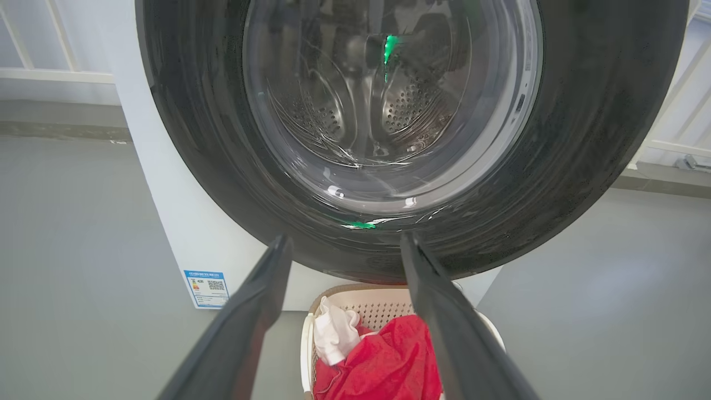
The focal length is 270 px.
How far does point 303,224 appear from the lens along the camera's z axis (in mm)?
358

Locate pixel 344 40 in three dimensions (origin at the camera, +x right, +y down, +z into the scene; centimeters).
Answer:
(-1.2, -17.5, 30.3)

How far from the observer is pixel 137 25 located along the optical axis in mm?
226

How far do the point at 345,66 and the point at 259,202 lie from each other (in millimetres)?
196

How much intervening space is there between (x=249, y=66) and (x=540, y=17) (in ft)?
0.979

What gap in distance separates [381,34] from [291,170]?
19.3 centimetres

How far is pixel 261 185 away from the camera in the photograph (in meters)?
0.329

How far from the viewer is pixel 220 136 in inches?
11.68

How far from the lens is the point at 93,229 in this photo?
658 mm

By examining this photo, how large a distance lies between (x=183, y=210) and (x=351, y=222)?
241mm

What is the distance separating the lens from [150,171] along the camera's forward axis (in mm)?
340

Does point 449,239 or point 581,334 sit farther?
point 581,334

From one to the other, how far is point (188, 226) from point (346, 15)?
35.7 centimetres

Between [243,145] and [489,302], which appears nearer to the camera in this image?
[243,145]

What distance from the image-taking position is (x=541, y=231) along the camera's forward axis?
298 millimetres

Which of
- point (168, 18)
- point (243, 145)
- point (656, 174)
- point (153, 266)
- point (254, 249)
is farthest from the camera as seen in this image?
point (656, 174)

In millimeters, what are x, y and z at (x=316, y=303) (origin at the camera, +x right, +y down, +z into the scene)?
(-61, 174, 429)

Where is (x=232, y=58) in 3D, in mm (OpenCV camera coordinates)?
(-125, -139, 272)

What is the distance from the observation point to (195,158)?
0.301 metres

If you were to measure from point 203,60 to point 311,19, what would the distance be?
4.65 inches

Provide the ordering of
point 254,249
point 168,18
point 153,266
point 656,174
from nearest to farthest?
point 168,18 → point 254,249 → point 153,266 → point 656,174

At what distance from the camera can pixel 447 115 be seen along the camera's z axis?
354 mm

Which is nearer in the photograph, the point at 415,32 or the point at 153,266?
the point at 415,32
